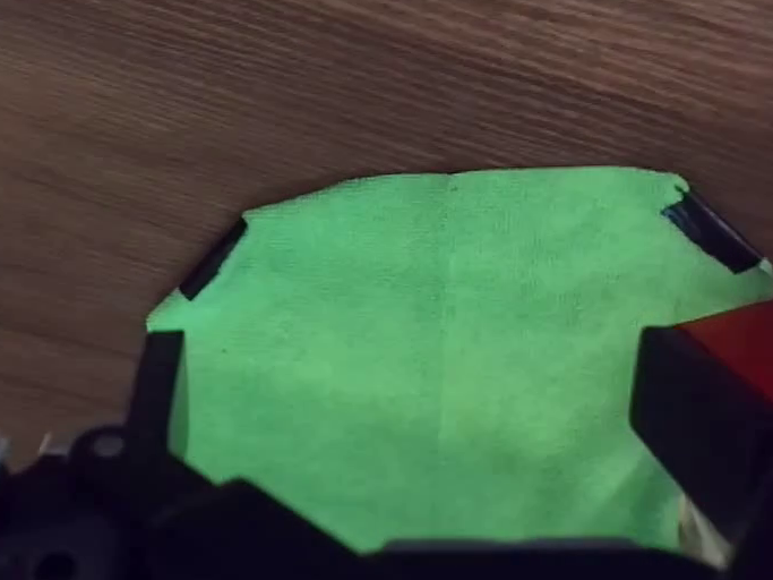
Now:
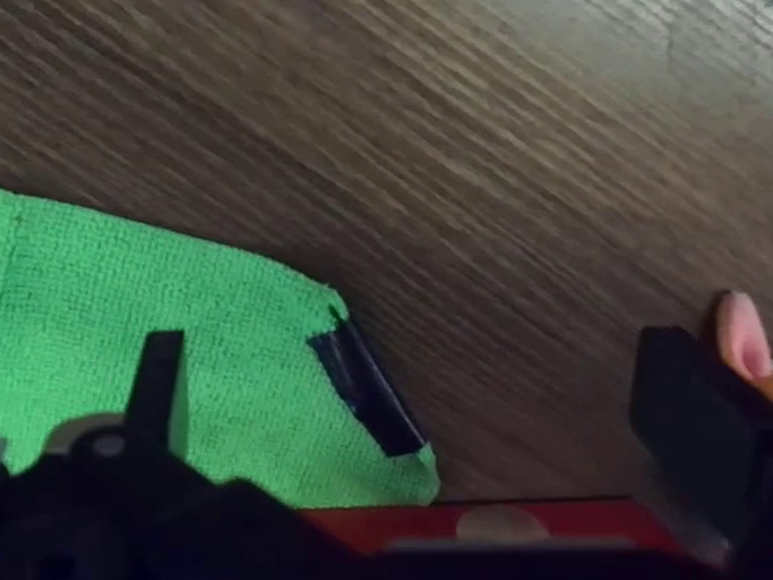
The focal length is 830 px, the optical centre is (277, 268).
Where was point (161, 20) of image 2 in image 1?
[519, 38]
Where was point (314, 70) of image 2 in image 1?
[629, 36]
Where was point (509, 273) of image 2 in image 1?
out of view
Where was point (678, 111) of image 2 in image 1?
out of view
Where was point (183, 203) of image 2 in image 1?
[556, 147]
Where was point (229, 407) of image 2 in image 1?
[614, 269]
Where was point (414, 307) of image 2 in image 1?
[733, 169]
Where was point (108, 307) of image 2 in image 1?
[520, 227]
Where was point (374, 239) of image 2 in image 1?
[694, 133]
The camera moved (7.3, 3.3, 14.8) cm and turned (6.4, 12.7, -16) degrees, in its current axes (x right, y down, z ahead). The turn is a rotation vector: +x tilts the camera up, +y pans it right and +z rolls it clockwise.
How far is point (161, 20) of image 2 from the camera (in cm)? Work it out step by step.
Same point in image 1: (519, 38)
Lens distortion: small
Corrected for the turn = (519, 38) rotated by (-6.4, -12.7, 16) degrees = (365, 188)
Disparity in x = 365 - 161 = 204 px
Pixels from centre = 365 - 277 = 88 px
Depth = (focal length · move right - pixels from centre · move ahead) / disparity = (830 · 7.3 - 88 · 14.8) / 204 = (6059 - 1302.4) / 204 = 4756.6 / 204 = 23.3 cm
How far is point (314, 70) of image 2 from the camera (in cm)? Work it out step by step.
Same point in image 1: (629, 36)
Lens distortion: small
Corrected for the turn = (629, 36) rotated by (-6.4, -12.7, 16) degrees = (458, 217)
Disparity in y = 217 - 70 = 147 px
Pixels from centre = 217 - 268 = -51 px
Depth = (focal length · move down - pixels from centre · move ahead) / disparity = (830 · 3.3 - (-51) · 14.8) / 147 = (2739 - (-754.8)) / 147 = 3493.8 / 147 = 23.8 cm
